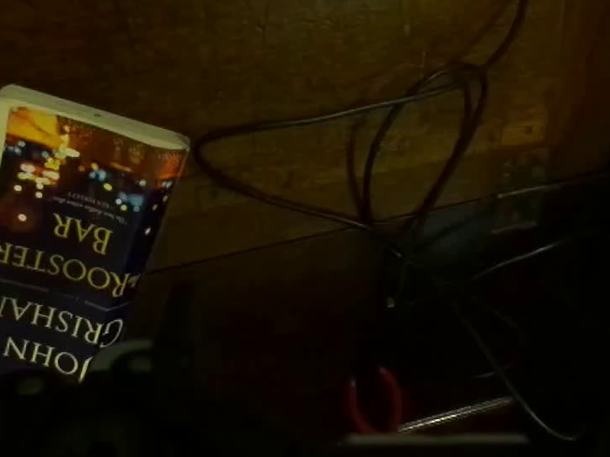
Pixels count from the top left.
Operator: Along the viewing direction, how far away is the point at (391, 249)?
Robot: Approximately 0.464 metres
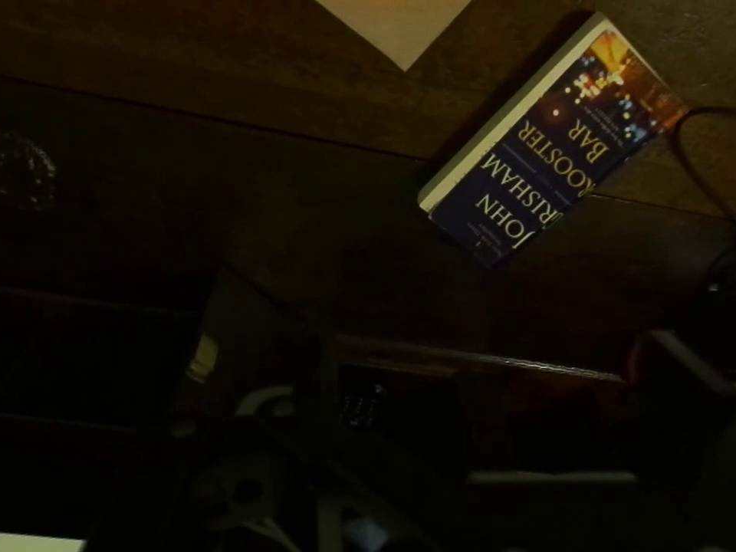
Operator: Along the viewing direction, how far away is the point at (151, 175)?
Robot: Approximately 0.485 metres
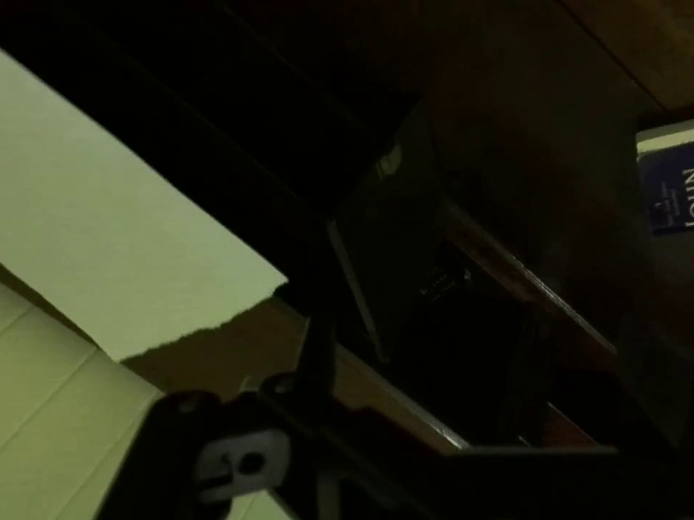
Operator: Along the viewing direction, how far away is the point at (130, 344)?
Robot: Approximately 0.545 metres
